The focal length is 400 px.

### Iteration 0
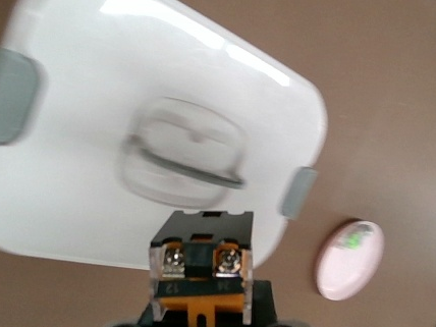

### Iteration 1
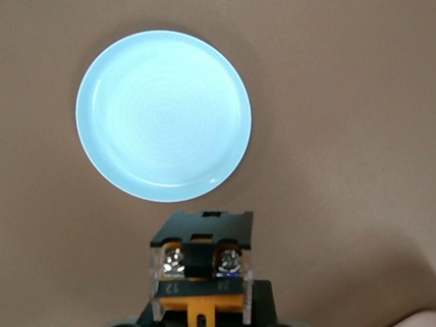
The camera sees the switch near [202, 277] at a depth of 4.6 inches.
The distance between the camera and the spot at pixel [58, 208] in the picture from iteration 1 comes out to 18.6 inches.
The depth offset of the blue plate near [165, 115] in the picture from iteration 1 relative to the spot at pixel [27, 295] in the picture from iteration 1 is -2.6 inches.
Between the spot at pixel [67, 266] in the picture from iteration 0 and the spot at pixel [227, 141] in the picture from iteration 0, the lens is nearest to the spot at pixel [227, 141] in the picture from iteration 0.
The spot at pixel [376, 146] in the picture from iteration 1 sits 18.0 inches from the camera.
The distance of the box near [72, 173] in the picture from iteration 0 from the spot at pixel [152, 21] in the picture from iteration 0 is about 5.3 inches.
